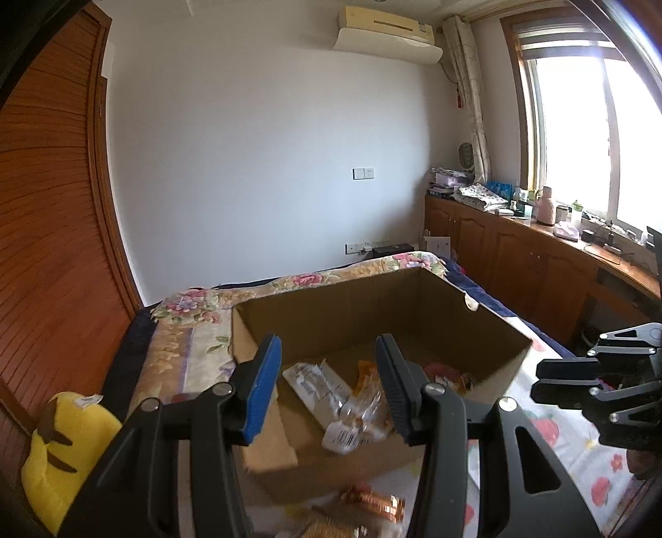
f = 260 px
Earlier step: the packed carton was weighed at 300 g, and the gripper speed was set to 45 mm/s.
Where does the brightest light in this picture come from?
The window on the right
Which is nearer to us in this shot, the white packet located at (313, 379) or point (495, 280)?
white packet located at (313, 379)
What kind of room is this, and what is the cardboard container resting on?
It looks like a bedroom, and the container is resting on a bed with floral and patterned covers.
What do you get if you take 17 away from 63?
46
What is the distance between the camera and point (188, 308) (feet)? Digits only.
3.1
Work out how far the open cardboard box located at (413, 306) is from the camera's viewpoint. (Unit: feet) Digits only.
1.4
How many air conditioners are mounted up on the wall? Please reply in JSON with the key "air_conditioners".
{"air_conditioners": 1}
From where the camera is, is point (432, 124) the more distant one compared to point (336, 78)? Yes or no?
yes
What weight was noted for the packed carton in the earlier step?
300 g
